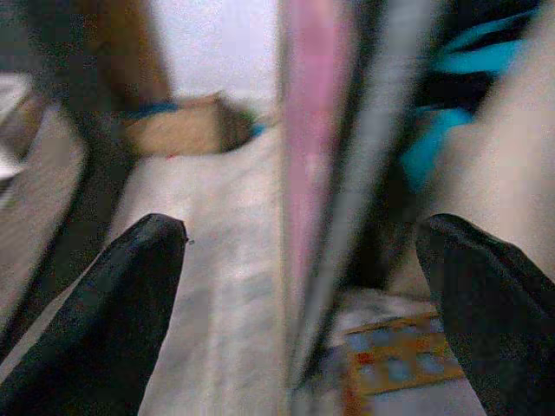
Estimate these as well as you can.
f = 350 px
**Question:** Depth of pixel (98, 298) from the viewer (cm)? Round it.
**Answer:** 6 centimetres

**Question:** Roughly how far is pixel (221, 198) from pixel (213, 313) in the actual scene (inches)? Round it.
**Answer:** 13 inches

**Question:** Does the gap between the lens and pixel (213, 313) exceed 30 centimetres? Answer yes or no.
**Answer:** yes

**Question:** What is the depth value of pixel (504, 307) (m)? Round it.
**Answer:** 0.07 metres

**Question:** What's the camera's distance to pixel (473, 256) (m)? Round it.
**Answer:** 0.08 metres

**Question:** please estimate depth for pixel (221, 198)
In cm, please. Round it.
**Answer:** 102 centimetres

